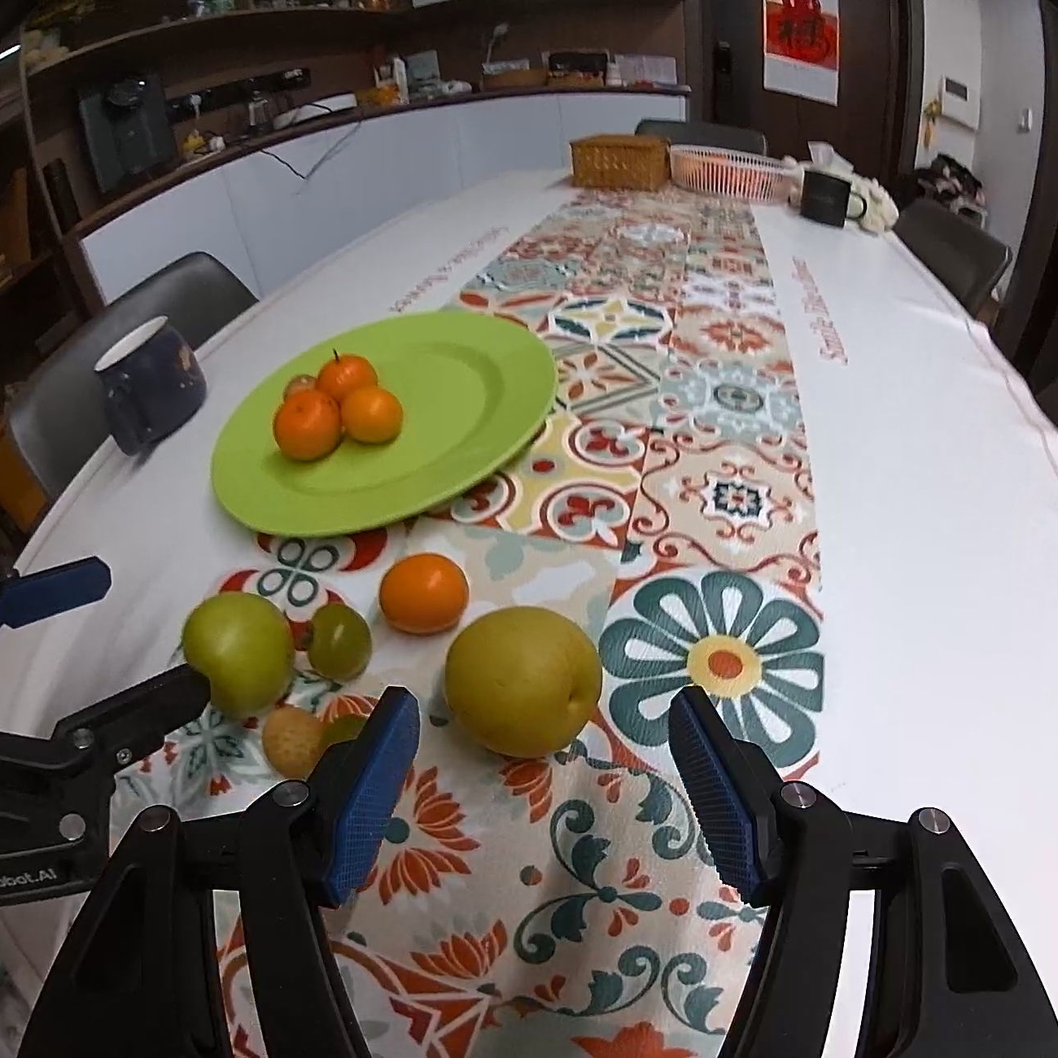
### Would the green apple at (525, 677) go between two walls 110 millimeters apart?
Yes

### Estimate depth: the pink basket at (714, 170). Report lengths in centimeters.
64.3 centimeters

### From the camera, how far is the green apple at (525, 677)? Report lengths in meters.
0.141 meters

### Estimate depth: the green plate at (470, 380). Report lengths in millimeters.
301 millimeters

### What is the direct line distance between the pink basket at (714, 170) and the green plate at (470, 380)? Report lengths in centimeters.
74.7 centimeters

